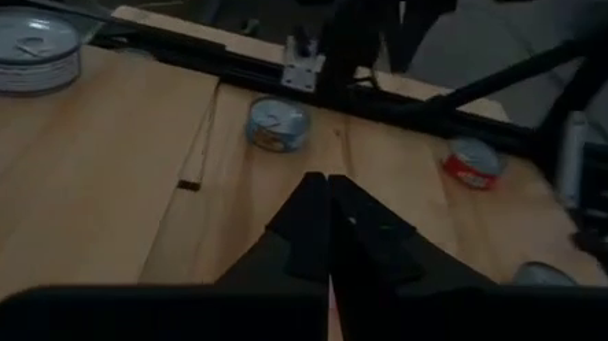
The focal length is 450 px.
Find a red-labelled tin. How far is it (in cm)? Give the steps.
Pixel: (472, 163)
Edges: (451, 152), (498, 176)
Size in the image = sqrt((498 - 451)^2 + (176 - 152)^2) = 53 px
Real size ≈ 7.2 cm
Distance = focal length * real size / size in the image = 450 * 7.2 / 53 = 61.1 cm
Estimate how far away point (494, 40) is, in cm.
401.6
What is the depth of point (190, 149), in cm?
32.8
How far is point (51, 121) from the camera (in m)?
0.314
